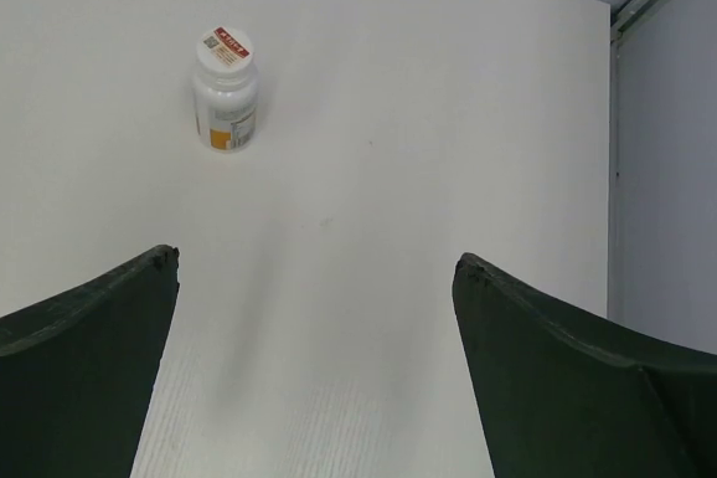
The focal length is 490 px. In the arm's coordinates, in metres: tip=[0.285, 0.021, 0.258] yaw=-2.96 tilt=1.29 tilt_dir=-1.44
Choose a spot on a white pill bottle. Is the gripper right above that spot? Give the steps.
White pill bottle: at (225, 72)
Going straight down, the gripper lands at: (268, 352)
Offset right in the picture ≈ -0.043 m
Offset up in the picture ≈ 0.168 m
Picture right, in the arm's axes = (cos(yaw), sin(yaw)) = (cos(-2.96), sin(-2.96)) = (-0.984, -0.181)
Picture up, in the arm's axes = (-sin(yaw), cos(yaw)) = (0.181, -0.984)
Move = offset right × picture right + offset up × picture up = -0.043 × (-0.984, -0.181) + 0.168 × (0.181, -0.984) = (0.073, -0.158) m
New position = tip + move = (0.285, 0.021) + (0.073, -0.158) = (0.358, -0.137) m
Length of the move = √(0.073² + (-0.158)²) = 0.174 m
Lined up (within 0.02 m)? 0.174 ≥ 0.02, so no
